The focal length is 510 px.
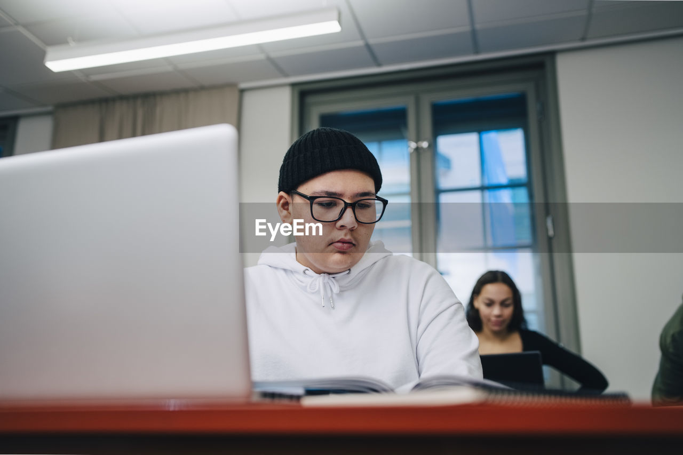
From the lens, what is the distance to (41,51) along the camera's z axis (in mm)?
3148

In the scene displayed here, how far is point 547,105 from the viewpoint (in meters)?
3.19

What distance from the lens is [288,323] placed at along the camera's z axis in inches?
45.1

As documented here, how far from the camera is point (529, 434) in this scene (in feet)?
1.27

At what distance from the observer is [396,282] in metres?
1.17

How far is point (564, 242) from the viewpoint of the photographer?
3008 millimetres

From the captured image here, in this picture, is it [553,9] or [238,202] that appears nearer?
[238,202]

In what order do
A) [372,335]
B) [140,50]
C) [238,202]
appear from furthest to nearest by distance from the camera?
[140,50]
[372,335]
[238,202]

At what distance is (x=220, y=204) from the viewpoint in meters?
0.51

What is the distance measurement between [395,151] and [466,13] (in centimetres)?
100

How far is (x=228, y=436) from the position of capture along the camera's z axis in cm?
43

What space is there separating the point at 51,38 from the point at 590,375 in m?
3.53

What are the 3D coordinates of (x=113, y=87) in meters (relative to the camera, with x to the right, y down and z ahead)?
(-1.63, -1.00, 3.67)

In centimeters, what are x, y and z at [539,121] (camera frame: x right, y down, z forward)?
(124, -66, 321)

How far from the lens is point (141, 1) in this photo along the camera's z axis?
271 cm

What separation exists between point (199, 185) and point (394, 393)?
0.92ft

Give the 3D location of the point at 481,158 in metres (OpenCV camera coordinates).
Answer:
(0.89, -0.44, 3.26)

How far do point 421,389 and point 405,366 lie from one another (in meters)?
0.48

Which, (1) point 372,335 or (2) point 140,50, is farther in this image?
(2) point 140,50

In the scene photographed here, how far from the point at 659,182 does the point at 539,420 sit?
307cm

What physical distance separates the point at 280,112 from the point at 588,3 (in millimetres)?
2010

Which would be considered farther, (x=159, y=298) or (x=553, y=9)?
(x=553, y=9)

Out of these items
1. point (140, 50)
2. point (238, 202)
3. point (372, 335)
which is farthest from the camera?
point (140, 50)
